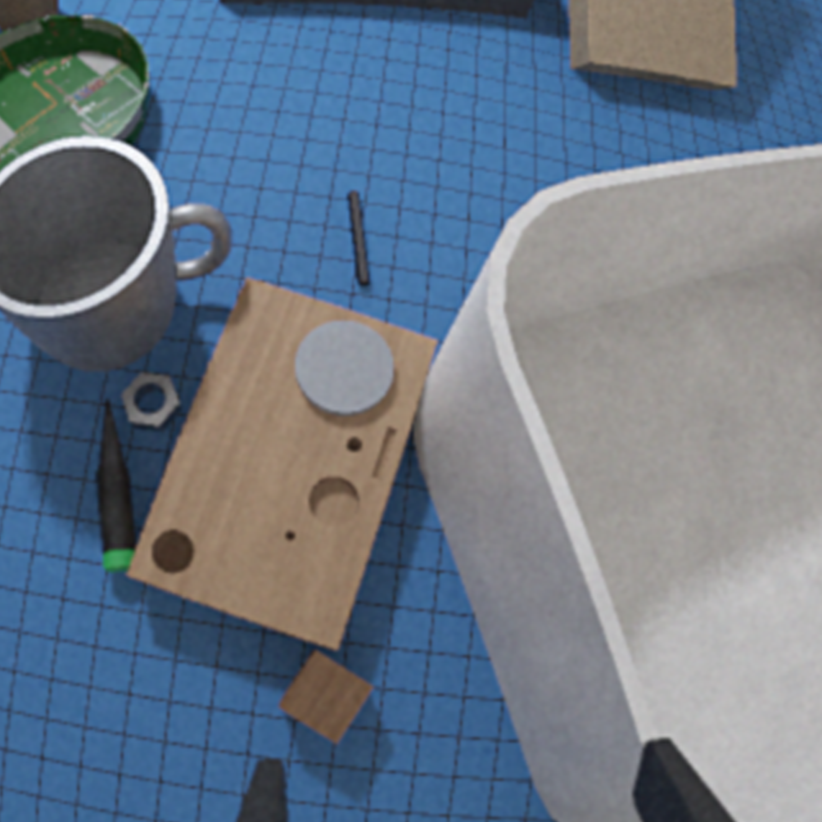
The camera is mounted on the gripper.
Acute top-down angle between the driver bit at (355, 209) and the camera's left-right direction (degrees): 83 deg
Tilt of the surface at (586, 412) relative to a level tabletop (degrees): 0 deg
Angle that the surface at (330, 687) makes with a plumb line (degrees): 90 deg
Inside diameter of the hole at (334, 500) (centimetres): 2.3 centimetres
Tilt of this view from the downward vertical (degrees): 20 deg
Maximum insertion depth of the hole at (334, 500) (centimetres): 0.7 centimetres
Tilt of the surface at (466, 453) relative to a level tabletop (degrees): 90 deg
